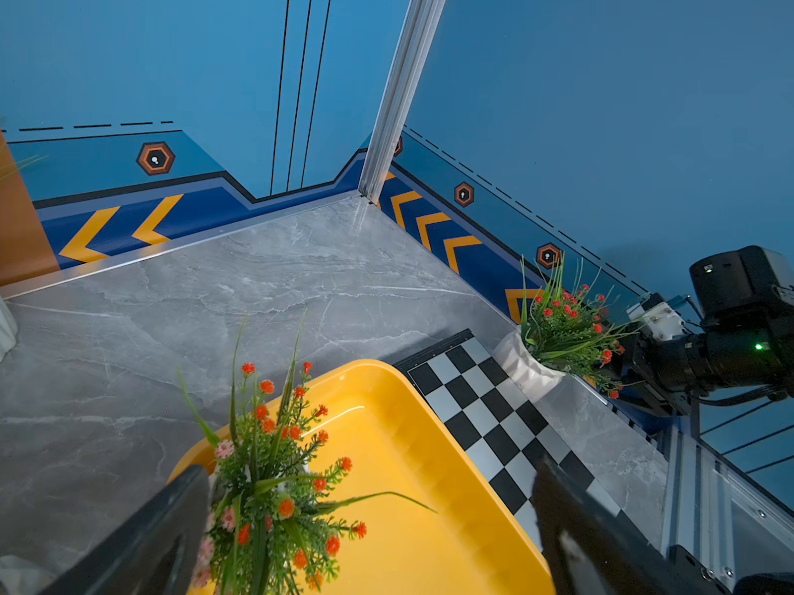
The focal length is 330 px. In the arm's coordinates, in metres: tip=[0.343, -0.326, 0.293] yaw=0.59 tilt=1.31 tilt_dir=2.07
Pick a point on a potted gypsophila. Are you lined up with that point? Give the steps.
Potted gypsophila: at (275, 534)
Where the gripper would land if lowered vertically: (302, 571)
Error right in the picture ≈ -0.017 m
Error up in the picture ≈ 0.016 m
Picture right, in the arm's axes = (cos(yaw), sin(yaw)) = (cos(0.59), sin(0.59)) = (0.831, 0.556)
Picture up, in the arm's axes = (-sin(yaw), cos(yaw)) = (-0.556, 0.831)
Move = error right * picture right + error up * picture up = -0.017 * (0.831, 0.556) + 0.016 * (-0.556, 0.831) = (-0.023, 0.004) m
New position = tip + move = (0.343, -0.326) + (-0.023, 0.004) = (0.320, -0.322) m
Distance to move = sqrt((-0.023)^2 + 0.004^2) = 0.023 m
Lined up (within 0.02 m)? 0.023 >= 0.02, so no
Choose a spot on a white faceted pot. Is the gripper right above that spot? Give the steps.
White faceted pot: at (537, 379)
Where the gripper would land if lowered vertically: (302, 571)
Error right in the picture ≈ 0.304 m
Error up in the picture ≈ 0.226 m
Picture right, in the arm's axes = (cos(yaw), sin(yaw)) = (cos(0.59), sin(0.59)) = (0.831, 0.556)
Picture up, in the arm's axes = (-sin(yaw), cos(yaw)) = (-0.556, 0.831)
Move = error right * picture right + error up * picture up = 0.304 * (0.831, 0.556) + 0.226 * (-0.556, 0.831) = (0.127, 0.357) m
New position = tip + move = (0.343, -0.326) + (0.127, 0.357) = (0.470, 0.031) m
Distance to move = sqrt(0.127^2 + 0.357^2) = 0.379 m
Lined up (within 0.02 m)? 0.379 >= 0.02, so no
